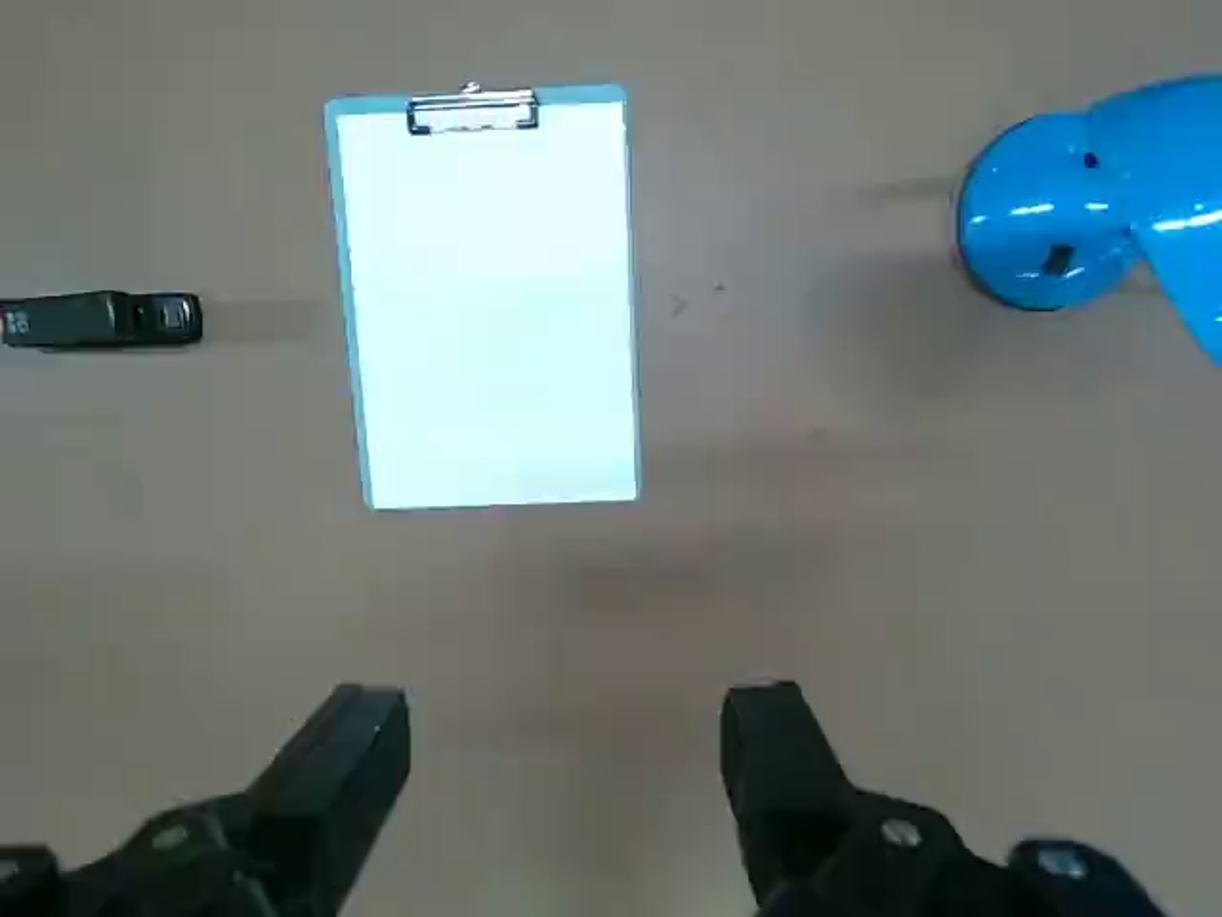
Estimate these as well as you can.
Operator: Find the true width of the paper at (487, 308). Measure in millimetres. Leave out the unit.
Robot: 224
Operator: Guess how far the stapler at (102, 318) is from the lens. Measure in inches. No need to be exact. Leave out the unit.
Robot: 20
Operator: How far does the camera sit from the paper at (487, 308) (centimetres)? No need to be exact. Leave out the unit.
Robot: 56
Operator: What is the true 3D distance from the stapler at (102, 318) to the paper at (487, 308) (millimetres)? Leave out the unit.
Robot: 261
